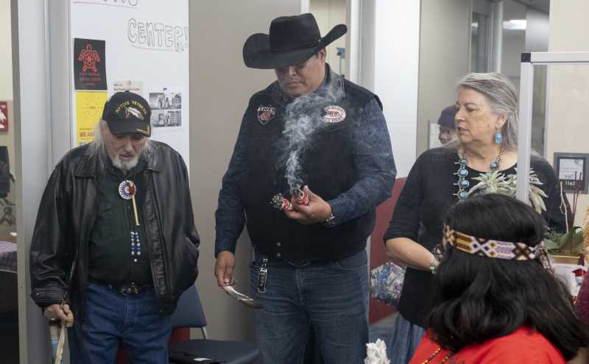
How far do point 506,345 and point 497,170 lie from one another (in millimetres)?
1373

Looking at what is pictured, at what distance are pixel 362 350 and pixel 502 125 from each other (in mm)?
1138

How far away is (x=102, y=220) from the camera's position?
3643 mm

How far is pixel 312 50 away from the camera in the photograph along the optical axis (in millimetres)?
3553

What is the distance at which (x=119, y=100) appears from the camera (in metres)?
3.72

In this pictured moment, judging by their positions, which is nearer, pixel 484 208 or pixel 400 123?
pixel 484 208

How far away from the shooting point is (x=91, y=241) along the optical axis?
11.9 feet

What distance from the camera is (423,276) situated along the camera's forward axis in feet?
11.3

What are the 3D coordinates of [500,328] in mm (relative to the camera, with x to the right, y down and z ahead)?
(487, 347, 1939)

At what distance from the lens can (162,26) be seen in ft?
14.8

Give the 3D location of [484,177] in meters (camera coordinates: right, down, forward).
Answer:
(0.72, -0.02, 3.12)

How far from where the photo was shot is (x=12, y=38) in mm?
3709

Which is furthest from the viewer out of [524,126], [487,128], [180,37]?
[180,37]

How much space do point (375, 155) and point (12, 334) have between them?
6.31 feet

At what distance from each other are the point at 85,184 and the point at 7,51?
74cm

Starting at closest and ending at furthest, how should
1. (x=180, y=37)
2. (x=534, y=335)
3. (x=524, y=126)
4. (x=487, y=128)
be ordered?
(x=534, y=335) < (x=524, y=126) < (x=487, y=128) < (x=180, y=37)

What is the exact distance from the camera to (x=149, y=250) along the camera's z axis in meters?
3.71

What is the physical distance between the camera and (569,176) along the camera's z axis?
8.15ft

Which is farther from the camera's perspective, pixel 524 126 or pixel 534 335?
pixel 524 126

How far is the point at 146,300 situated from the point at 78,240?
44 centimetres

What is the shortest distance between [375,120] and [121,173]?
1.17 meters

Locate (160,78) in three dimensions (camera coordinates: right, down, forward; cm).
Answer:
(-73, -57, 451)

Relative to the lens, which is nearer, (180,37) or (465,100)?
(465,100)
